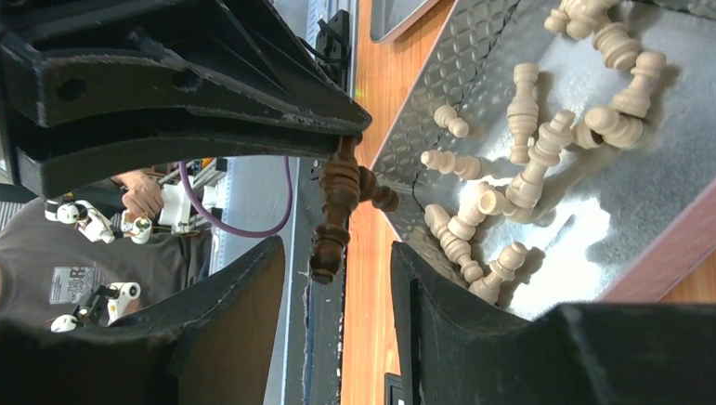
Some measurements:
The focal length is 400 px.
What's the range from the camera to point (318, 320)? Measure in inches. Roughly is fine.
17 inches.
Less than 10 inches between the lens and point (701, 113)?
Yep
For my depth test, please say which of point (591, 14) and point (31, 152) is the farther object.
The more distant is point (591, 14).
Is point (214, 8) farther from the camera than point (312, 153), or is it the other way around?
Point (312, 153) is further.
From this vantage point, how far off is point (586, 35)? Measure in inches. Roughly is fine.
Somewhere near 8 inches.
